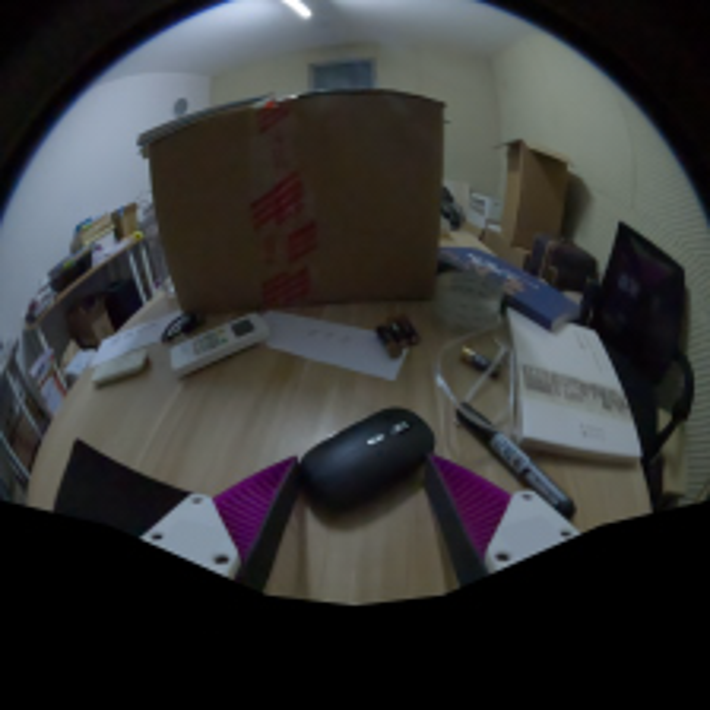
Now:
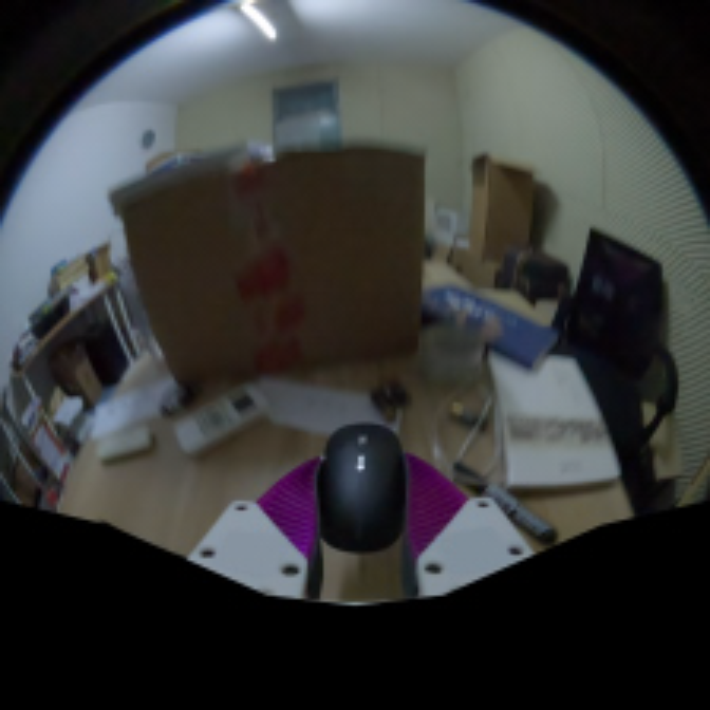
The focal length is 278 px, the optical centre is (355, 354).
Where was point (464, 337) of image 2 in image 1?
[482, 285]
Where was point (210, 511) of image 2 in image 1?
[184, 430]
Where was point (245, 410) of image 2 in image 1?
[243, 334]
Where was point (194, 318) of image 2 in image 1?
[206, 244]
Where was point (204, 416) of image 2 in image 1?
[201, 338]
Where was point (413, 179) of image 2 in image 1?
[432, 122]
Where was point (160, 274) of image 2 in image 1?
[178, 201]
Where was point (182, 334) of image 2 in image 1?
[192, 260]
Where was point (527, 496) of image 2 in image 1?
[542, 456]
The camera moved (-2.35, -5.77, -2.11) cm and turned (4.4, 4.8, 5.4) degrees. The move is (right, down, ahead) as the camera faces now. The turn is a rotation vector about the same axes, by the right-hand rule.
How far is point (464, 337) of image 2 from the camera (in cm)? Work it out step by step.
In image 1: (482, 285)
Lens distortion: too large to triangulate
Estimated depth ≈ 38.9 cm
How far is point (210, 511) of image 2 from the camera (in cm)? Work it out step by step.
In image 1: (184, 430)
Lens distortion: too large to triangulate
Estimated depth ≈ 22.3 cm
